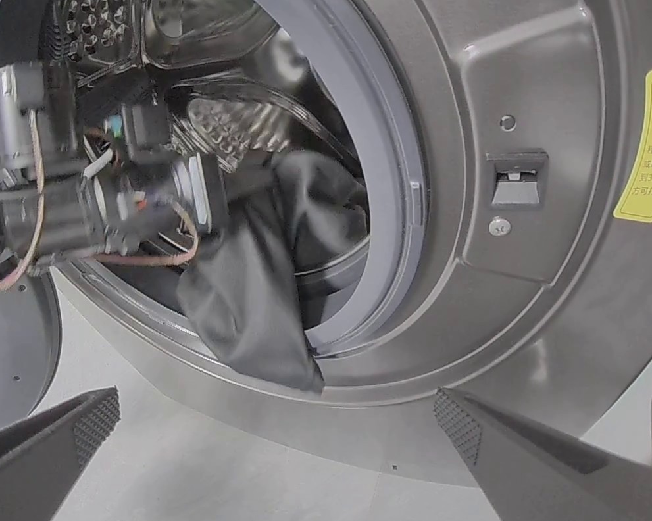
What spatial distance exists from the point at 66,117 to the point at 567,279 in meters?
0.271

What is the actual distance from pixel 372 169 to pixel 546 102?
0.209 feet

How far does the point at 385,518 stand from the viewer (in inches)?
15.83

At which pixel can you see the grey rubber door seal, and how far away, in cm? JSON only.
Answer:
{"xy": [388, 148], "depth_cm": 11.5}

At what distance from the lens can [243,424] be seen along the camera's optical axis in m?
0.497

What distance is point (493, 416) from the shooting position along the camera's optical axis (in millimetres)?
84

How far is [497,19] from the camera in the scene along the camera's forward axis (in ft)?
0.266

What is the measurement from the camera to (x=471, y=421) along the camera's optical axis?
0.090 m

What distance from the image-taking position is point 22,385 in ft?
0.993

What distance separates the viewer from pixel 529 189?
116mm

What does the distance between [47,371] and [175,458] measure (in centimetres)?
28.2

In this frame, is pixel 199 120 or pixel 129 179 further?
pixel 199 120

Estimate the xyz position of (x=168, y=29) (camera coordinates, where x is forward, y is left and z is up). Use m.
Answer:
(0.390, 0.219, 0.332)

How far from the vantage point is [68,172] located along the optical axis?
0.530 ft

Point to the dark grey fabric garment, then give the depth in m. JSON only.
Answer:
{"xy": [256, 293], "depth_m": 0.246}

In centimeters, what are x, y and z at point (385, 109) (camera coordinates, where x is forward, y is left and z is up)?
(10.7, -2.1, 4.9)

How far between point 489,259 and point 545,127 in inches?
2.46

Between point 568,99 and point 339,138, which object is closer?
point 568,99

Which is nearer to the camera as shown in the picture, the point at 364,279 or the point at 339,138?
the point at 364,279
